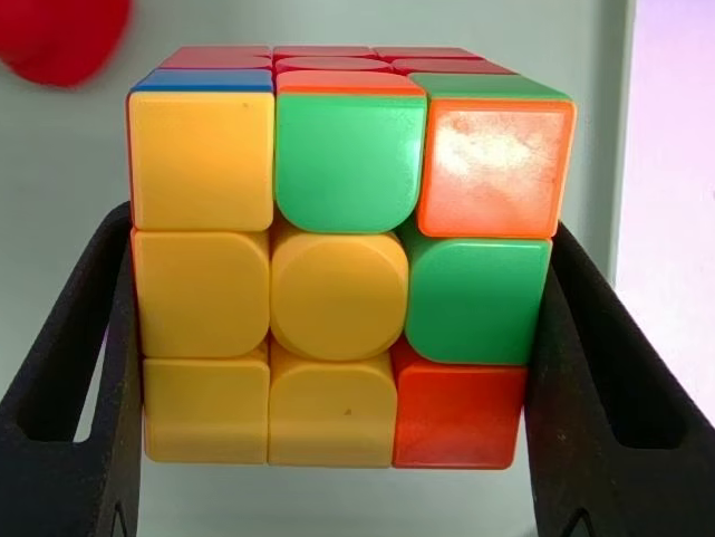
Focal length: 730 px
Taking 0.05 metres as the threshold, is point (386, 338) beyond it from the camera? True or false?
True
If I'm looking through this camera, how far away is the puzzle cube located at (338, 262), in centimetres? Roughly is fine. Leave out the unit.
11
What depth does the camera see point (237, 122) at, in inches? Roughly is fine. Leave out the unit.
4
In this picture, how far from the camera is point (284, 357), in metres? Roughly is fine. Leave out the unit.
0.11
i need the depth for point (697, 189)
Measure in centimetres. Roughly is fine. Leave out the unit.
27
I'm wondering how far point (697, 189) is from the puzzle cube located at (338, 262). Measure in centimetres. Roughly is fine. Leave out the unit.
21
